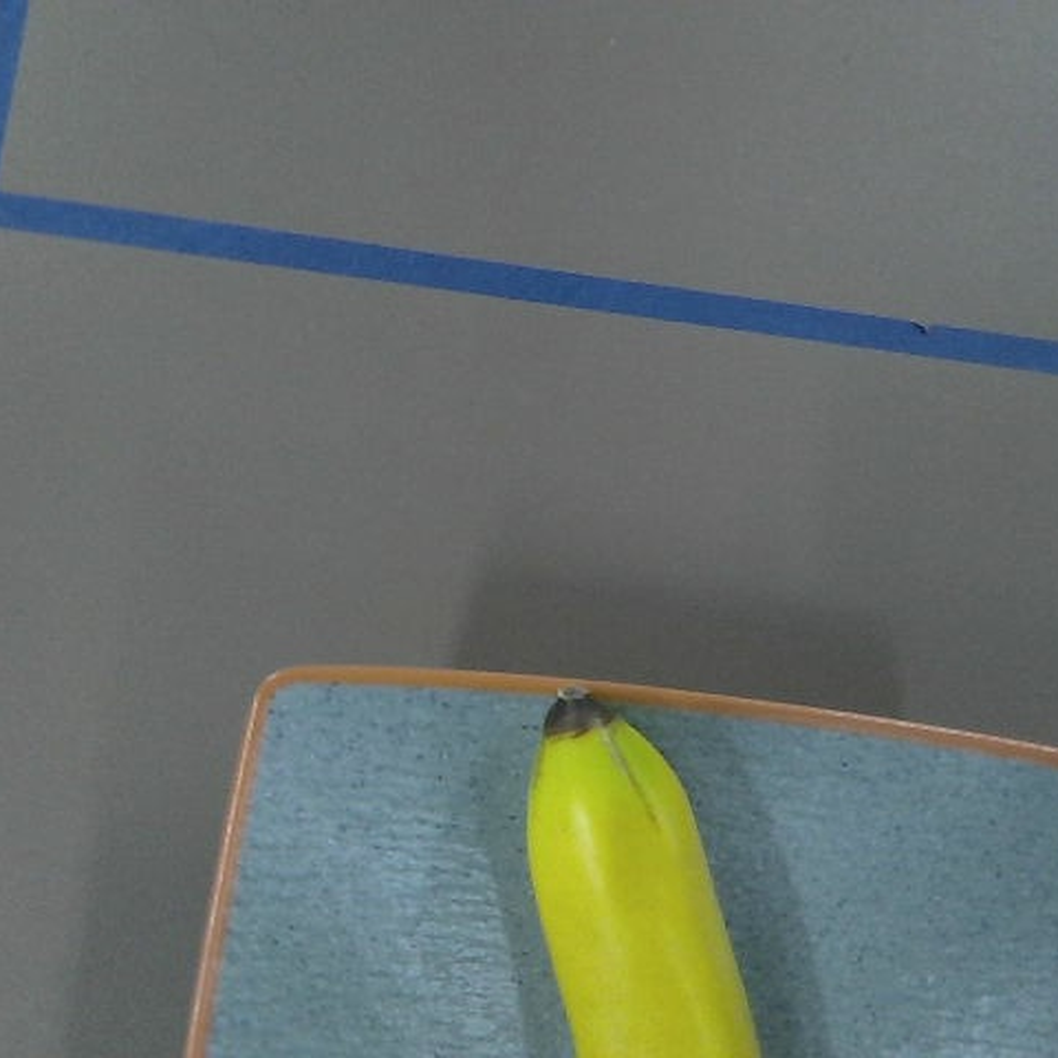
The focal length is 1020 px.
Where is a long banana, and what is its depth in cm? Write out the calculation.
Location: (624, 891)
Endpoints: (539, 907), (705, 861)
Size in the image = sqrt((705 - 539)^2 + (907 - 861)^2) = 172 px
True size: about 3.5 cm
Depth = focal length * true size / size in the image = 1020 * 3.5 / 172 = 20.8 cm
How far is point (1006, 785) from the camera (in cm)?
23.5
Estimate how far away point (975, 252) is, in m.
0.31
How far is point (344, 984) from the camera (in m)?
0.22
